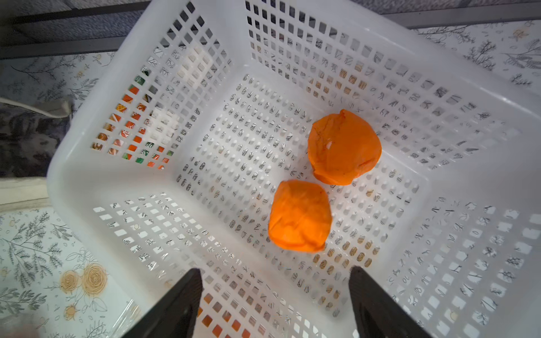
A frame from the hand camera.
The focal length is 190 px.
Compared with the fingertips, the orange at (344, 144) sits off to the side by 0.067m right.
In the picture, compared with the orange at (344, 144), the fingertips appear lower.
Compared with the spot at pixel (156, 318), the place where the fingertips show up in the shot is higher.
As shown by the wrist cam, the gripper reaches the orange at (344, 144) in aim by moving up.
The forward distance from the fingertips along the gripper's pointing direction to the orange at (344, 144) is 0.109m.
